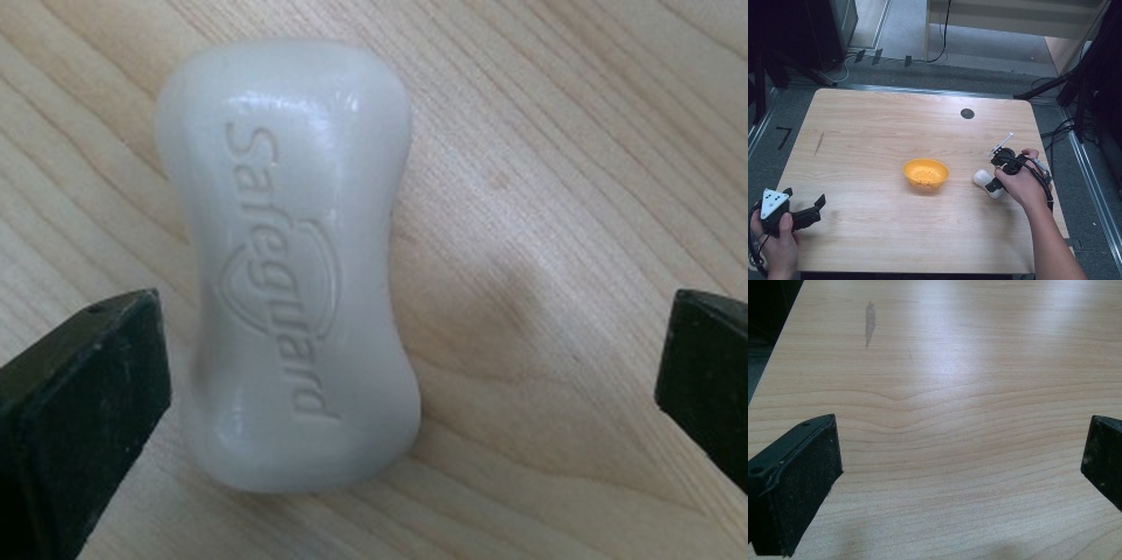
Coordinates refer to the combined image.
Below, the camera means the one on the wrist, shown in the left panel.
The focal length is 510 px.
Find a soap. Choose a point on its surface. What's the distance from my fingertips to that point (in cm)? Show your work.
Where the fingertips would meet: at (410, 308), depth ≈ 11.2 cm
Soap: at (289, 256), depth ≈ 9.3 cm
Ahead = object depth − fingertip depth = 9.3 − 11.2 = -1.9 cm
Right of the fingertips ≈ -2.4 cm
Down from the fingertips ≈ -1.1 cm
Straight-line distance = √(ahead² + right² + down²) = √((-1.9)² + (-2.4)² + (-1.1)²) = 3.3 cm
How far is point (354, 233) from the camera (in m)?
0.096
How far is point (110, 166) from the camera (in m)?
0.120
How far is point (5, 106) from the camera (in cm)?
11.7
